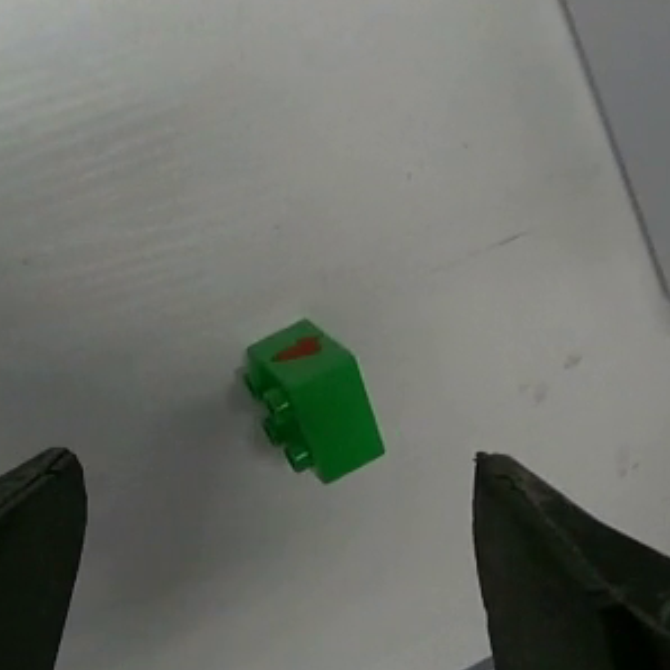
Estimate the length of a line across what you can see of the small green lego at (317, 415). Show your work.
Physical size: about 4.3 cm
Edges: (283, 328), (341, 474)
Apparent size = sqrt((341 - 283)^2 + (474 - 328)^2) = 157 px
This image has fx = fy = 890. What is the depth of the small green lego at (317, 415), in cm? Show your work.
Distance from the camera = focal length * physical size / apparent size = 890 * 4.3 / 157 = 24.4 cm
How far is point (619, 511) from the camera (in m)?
0.327
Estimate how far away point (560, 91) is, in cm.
25.3
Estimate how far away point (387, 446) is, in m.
0.274
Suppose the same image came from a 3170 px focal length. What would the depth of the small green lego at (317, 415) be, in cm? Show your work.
Distance from the camera = focal length * physical size / apparent size = 3170 * 4.3 / 157 = 86.8 cm
